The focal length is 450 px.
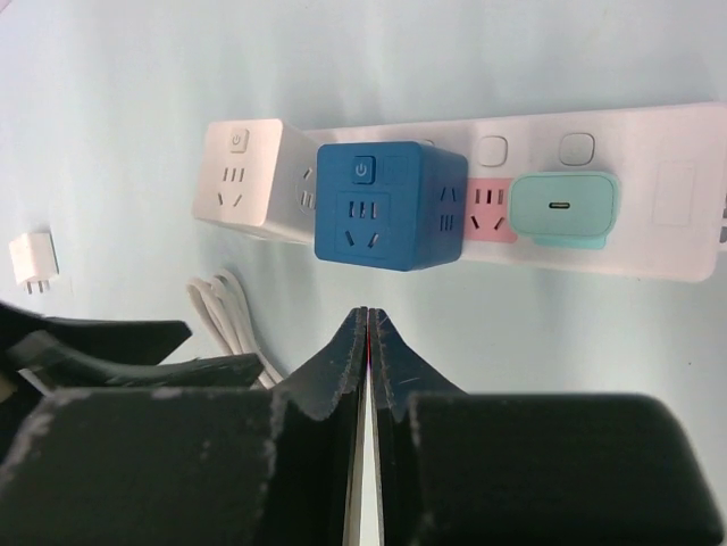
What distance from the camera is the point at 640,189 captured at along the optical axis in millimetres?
240

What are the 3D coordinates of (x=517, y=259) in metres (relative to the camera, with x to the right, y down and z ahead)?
(0.087, -0.010, 0.264)

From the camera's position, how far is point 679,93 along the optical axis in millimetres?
233

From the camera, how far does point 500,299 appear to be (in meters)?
0.29

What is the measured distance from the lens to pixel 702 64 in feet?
0.74

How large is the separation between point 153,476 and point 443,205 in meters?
0.22

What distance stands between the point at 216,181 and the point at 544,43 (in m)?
0.21

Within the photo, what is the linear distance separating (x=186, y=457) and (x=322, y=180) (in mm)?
217

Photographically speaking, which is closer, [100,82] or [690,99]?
[690,99]

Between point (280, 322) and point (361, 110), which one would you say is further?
point (280, 322)

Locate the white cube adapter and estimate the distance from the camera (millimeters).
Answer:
[253, 181], 253 millimeters

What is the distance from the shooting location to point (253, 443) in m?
0.04

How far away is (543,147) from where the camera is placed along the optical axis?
25.7 cm

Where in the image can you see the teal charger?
(562, 209)

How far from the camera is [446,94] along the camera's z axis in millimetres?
299

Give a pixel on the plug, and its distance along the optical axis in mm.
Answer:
(386, 222), 228 mm

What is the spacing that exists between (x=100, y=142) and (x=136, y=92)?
87mm

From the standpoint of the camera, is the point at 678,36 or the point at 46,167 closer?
the point at 678,36

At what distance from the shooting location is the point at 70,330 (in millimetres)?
248

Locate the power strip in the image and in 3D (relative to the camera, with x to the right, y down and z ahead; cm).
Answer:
(636,172), at (14.3, -5.5, 24.0)

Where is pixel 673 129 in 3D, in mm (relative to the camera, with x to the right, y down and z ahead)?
(157, -75, 231)
